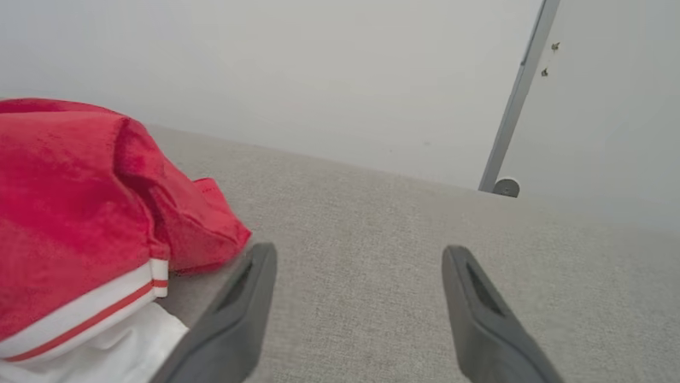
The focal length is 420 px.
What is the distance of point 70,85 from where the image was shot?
68.5 cm

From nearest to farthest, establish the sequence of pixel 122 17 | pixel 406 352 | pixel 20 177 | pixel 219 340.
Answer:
pixel 219 340, pixel 20 177, pixel 406 352, pixel 122 17

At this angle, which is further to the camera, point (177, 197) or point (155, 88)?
point (155, 88)

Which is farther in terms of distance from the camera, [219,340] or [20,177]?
[20,177]

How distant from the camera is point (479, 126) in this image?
2.043 feet

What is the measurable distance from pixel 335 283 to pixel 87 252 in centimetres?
14.8

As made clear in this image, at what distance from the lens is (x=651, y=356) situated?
0.268m

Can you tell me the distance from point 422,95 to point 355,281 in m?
0.399

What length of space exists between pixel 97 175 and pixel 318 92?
1.563ft

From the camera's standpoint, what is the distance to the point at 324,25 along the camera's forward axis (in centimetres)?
57.9

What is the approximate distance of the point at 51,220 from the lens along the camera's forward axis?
0.589 ft

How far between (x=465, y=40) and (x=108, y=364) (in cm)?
53.9

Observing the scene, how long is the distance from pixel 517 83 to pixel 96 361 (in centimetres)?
59.8

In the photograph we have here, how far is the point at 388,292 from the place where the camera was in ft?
0.920

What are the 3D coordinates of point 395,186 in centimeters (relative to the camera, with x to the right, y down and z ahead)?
(5.5, -0.4, 41.4)

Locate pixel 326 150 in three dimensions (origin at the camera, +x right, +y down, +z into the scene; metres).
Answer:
(-0.022, -0.067, 0.681)

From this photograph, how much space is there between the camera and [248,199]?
1.162 ft

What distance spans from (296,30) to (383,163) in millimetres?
243

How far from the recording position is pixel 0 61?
2.235 feet

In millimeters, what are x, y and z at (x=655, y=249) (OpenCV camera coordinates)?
(306, 56, 392)

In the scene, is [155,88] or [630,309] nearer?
[630,309]

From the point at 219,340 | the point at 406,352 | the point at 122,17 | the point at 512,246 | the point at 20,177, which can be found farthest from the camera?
the point at 122,17

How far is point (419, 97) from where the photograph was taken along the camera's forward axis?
615mm
